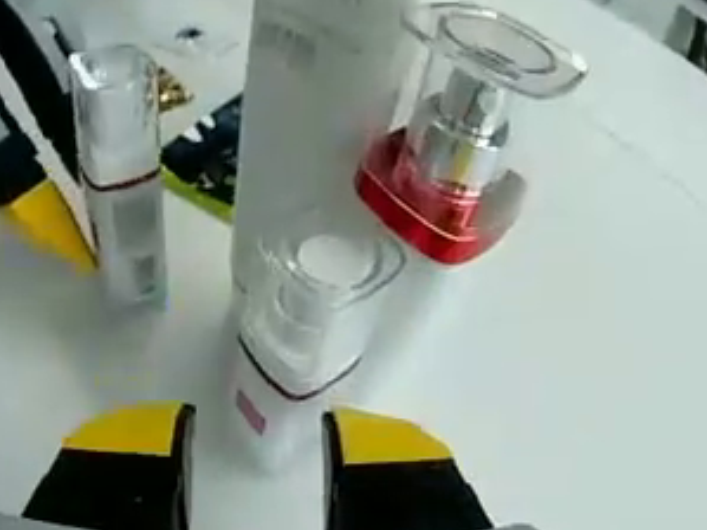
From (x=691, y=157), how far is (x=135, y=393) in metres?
0.601

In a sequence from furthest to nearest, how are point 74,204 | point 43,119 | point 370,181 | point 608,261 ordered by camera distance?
point 608,261
point 74,204
point 43,119
point 370,181

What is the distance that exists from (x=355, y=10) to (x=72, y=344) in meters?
0.184

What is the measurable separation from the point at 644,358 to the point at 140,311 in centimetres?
29.0

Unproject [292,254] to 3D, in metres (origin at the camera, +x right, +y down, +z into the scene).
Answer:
(-0.014, -0.002, 0.110)

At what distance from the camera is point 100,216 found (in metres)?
0.163

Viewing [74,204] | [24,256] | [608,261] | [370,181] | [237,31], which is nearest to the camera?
[370,181]

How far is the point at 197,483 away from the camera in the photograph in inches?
7.00

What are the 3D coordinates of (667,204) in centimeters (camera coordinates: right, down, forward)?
(29.7, -4.1, 39.9)

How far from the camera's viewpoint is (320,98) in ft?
0.421

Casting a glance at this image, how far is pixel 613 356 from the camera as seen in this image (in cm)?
26.9

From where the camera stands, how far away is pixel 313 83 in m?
0.127

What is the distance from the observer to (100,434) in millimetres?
84

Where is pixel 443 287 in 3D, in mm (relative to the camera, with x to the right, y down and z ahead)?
(23, 6, 125)

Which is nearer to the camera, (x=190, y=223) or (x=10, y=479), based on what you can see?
(x=10, y=479)

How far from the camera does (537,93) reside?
91 mm

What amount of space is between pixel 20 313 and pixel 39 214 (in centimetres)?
6.4

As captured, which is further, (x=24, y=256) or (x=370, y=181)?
(x=24, y=256)

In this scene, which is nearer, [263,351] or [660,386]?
[263,351]

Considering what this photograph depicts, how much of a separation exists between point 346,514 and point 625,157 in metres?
0.467

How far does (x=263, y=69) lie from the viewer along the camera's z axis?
0.445 ft

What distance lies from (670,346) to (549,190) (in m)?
0.151

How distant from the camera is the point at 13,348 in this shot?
0.611ft
